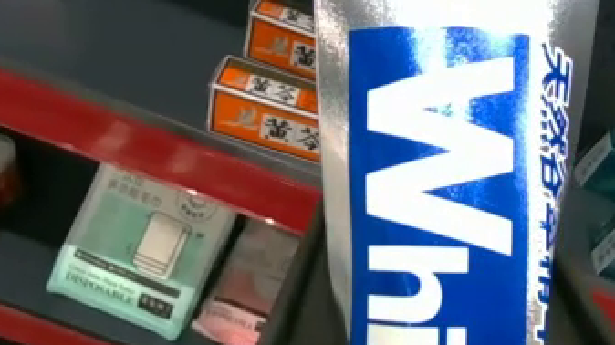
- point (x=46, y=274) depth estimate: 80.0cm
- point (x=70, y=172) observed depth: 90.3cm
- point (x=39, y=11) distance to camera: 49.4cm
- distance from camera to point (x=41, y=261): 81.0cm
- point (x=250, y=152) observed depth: 42.9cm
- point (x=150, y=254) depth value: 76.7cm
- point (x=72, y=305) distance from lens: 77.7cm
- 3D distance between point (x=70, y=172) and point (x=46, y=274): 16.7cm
